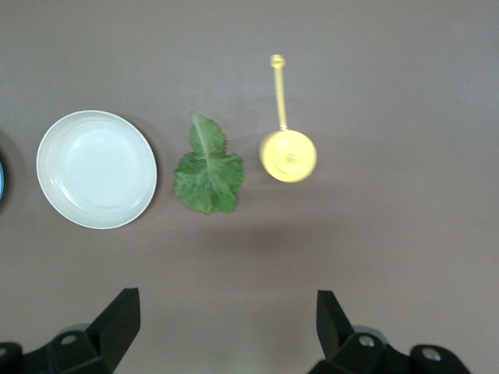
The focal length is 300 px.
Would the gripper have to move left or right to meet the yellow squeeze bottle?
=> Right.
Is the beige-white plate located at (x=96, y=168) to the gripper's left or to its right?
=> Left.
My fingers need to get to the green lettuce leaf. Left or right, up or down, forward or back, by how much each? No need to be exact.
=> Left 6cm, up 6cm and forward 35cm.
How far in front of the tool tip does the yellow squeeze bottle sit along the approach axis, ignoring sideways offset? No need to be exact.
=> Roughly 22cm.
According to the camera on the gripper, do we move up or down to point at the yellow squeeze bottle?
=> Up.
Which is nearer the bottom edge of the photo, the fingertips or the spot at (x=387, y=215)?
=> The fingertips.
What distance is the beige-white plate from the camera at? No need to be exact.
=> Roughly 51cm.
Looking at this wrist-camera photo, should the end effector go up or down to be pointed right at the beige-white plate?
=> Up.
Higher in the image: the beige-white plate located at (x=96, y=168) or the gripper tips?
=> The beige-white plate located at (x=96, y=168).
